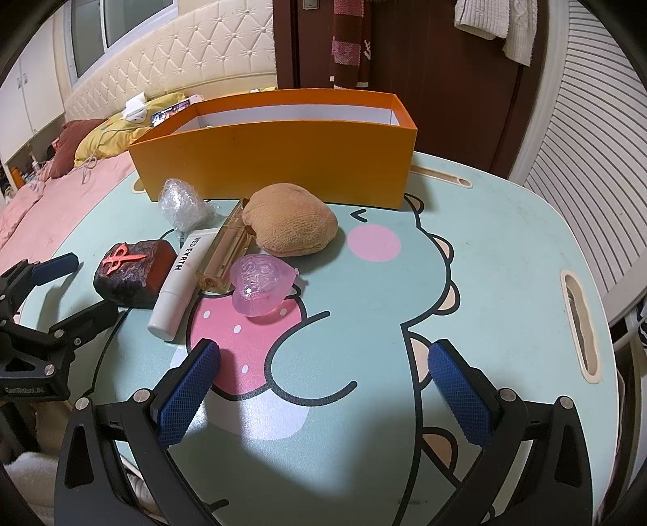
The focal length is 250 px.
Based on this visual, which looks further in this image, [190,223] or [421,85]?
[421,85]

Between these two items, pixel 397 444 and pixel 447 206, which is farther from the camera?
pixel 447 206

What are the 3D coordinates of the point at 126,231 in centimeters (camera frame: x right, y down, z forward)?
(-18.3, -3.7, 17.9)

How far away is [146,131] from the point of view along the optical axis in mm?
588

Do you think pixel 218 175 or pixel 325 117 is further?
pixel 325 117

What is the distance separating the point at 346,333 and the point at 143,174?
0.223m

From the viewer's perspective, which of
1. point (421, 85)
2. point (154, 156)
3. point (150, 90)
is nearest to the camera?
point (154, 156)

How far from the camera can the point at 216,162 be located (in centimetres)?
16.5

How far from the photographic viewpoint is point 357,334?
121mm

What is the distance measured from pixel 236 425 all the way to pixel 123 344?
0.294ft

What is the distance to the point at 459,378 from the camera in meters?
0.075

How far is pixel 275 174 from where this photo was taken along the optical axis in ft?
0.559

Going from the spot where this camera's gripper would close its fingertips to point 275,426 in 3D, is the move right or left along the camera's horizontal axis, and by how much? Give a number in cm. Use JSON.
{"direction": "left", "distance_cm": 2.1}

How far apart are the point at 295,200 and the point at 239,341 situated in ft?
0.273

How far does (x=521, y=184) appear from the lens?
56.6cm

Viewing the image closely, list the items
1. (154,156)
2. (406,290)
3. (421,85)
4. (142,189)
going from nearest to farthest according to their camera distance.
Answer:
1. (406,290)
2. (154,156)
3. (142,189)
4. (421,85)

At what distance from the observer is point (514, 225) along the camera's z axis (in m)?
0.179

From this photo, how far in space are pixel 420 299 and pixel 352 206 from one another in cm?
9.1

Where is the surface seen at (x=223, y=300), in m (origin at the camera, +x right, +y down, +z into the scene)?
(-0.056, 0.017, 0.134)

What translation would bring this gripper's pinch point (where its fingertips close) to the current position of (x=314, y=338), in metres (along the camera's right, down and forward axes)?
(-0.005, -0.003, -0.009)

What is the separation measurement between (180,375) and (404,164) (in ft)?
0.563

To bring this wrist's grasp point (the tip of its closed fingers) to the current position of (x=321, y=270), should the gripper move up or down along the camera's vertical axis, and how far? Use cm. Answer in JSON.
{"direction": "up", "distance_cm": 3.7}

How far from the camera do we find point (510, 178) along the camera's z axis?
0.605 meters

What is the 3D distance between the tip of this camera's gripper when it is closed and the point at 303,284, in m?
0.033

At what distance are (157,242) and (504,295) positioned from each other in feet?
0.744

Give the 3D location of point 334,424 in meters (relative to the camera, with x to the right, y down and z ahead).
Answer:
(0.006, 0.067, 0.094)

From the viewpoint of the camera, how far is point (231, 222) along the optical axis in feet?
0.499
